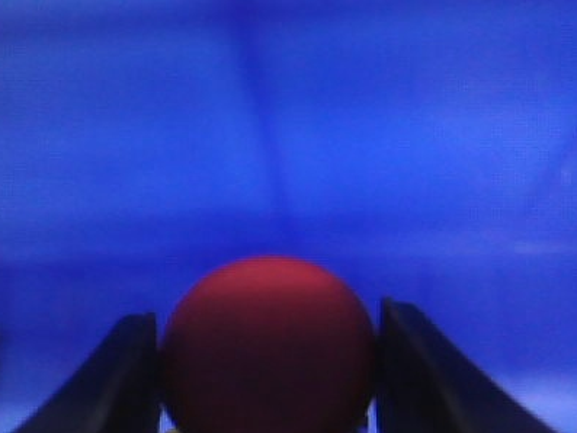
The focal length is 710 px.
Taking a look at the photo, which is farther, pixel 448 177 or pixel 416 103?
pixel 448 177

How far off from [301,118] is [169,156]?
3.3 cm

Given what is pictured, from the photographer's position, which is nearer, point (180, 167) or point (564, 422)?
point (180, 167)

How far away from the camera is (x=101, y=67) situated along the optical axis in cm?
13.1

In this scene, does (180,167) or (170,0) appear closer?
(170,0)

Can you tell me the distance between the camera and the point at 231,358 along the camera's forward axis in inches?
4.49

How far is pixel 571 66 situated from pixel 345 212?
0.073 meters

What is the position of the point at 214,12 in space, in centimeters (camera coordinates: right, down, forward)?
(-1.2, -3.4, 11.8)

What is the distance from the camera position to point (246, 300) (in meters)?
0.119

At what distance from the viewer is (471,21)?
0.122m

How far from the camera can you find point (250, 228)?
197 millimetres

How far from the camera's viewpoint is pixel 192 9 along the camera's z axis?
0.117 m

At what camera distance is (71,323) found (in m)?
0.208

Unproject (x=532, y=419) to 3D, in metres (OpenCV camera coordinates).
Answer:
(0.028, 0.023, 0.084)

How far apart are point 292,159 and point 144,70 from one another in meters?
0.044

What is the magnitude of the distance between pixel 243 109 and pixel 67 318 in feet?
0.325

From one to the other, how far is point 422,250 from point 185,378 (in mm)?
112

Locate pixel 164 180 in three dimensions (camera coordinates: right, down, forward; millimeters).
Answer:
(-30, -9, 171)

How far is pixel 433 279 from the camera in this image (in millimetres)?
206

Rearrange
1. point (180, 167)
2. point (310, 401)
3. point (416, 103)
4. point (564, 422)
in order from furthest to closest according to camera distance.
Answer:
1. point (564, 422)
2. point (180, 167)
3. point (416, 103)
4. point (310, 401)

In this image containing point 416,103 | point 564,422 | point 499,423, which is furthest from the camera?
point 564,422

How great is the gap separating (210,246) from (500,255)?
8.4 centimetres

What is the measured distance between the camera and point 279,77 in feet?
0.442
